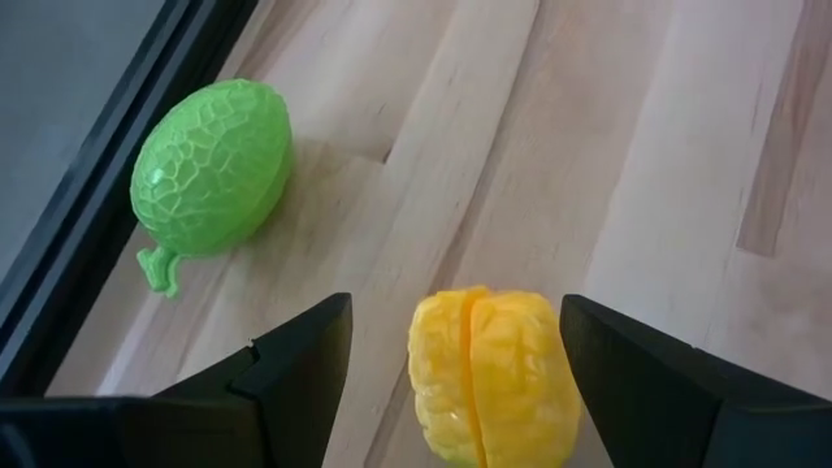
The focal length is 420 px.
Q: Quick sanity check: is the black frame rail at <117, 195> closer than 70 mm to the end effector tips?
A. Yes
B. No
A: B. No
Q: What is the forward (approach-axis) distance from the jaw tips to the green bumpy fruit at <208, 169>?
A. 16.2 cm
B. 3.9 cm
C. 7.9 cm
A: B. 3.9 cm
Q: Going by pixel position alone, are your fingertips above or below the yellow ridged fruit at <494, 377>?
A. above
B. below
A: A. above
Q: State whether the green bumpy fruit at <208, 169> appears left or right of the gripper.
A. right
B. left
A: B. left
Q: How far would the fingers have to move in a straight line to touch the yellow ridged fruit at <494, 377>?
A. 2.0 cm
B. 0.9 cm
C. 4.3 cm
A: A. 2.0 cm
